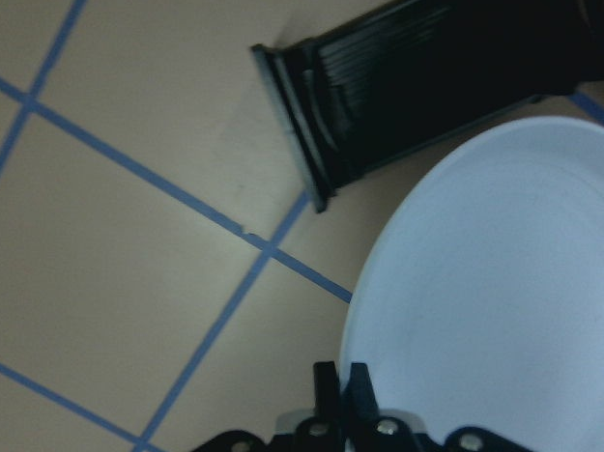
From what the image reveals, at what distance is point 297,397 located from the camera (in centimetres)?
42.7

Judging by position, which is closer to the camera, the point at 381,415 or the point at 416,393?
the point at 381,415

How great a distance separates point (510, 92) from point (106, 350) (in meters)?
0.399

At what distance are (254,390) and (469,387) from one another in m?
0.267

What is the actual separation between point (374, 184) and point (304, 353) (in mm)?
168

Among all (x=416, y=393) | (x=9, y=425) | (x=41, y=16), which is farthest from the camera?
(x=9, y=425)

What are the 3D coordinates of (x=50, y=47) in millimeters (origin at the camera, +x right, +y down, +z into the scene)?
(-195, -138, 349)

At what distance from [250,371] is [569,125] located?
0.341m

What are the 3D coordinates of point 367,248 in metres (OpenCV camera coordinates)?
(0.058, 0.020, 0.397)

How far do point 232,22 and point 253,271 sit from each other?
204 mm

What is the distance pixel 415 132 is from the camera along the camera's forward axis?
0.331m

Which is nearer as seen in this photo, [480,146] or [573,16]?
[480,146]

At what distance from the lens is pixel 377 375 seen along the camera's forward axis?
186 mm

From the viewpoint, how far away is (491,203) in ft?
0.615

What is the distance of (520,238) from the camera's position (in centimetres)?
19.6

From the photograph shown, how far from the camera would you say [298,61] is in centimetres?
32.0

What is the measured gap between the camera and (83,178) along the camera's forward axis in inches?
14.68

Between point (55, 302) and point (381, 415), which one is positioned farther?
point (55, 302)

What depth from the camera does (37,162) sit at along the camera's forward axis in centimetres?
36.9

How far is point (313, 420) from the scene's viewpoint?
0.115 m

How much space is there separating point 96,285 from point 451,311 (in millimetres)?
318

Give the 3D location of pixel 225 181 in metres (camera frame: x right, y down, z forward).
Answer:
(-0.064, -0.038, 0.376)

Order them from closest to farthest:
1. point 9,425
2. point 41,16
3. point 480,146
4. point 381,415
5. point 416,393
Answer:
point 381,415
point 480,146
point 416,393
point 41,16
point 9,425
